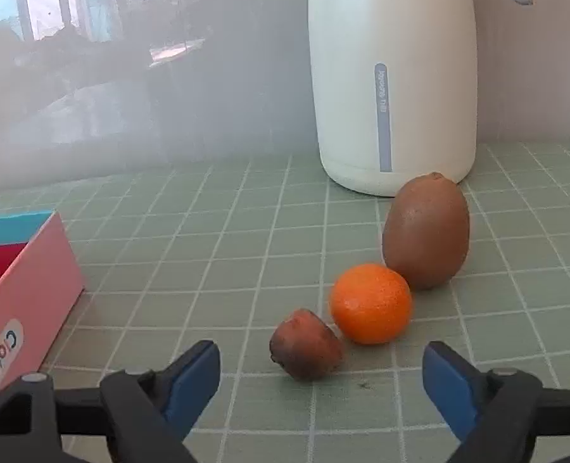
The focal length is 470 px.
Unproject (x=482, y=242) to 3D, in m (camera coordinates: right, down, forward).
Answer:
(0.123, 0.007, 0.277)

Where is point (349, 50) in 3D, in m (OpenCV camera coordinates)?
(0.042, -0.123, 0.302)

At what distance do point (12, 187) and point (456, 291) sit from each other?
1.763 ft

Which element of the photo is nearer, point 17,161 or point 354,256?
point 354,256

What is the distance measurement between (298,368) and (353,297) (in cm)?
4.1

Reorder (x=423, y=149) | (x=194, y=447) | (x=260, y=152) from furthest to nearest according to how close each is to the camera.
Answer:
(x=260, y=152) → (x=423, y=149) → (x=194, y=447)

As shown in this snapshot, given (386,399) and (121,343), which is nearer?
(386,399)

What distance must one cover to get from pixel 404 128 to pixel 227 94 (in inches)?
8.09

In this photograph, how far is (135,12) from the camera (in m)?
0.417

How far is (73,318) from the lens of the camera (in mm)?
268

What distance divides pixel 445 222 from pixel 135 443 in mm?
189

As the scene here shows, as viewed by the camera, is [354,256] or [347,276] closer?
[347,276]

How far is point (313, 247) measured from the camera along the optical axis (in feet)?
0.985

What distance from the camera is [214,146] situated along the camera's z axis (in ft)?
1.563

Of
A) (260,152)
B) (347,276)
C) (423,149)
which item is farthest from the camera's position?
(260,152)

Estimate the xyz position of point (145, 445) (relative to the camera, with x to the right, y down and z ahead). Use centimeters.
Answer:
(-2.2, 3.3, 6.6)

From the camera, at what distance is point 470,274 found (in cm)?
25.1

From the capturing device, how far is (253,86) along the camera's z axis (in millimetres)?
441

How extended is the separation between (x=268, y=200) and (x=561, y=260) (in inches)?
8.59

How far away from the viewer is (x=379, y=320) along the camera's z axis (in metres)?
0.204

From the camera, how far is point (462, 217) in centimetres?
22.4

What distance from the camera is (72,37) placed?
434mm

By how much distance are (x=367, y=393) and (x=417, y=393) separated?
0.072ft
